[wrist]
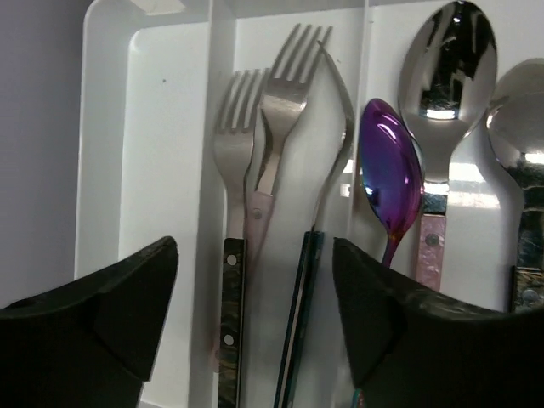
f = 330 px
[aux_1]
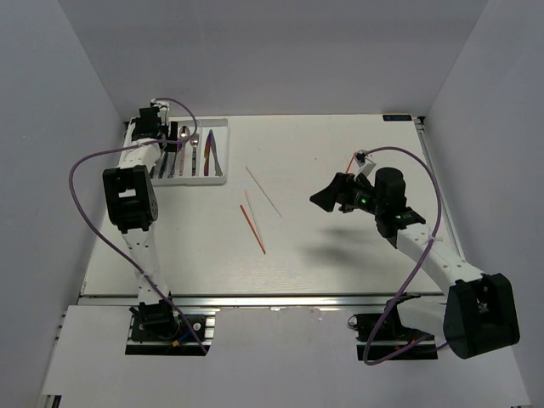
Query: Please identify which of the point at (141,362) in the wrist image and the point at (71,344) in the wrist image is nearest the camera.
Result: The point at (71,344) in the wrist image.
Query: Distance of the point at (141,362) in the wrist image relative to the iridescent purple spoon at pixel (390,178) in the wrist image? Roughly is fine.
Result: About 13cm.
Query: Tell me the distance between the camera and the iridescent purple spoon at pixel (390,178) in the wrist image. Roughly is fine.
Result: About 16cm.
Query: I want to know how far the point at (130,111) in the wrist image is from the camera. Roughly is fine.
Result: About 23cm.
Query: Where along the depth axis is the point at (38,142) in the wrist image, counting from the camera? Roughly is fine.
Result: About 24cm.
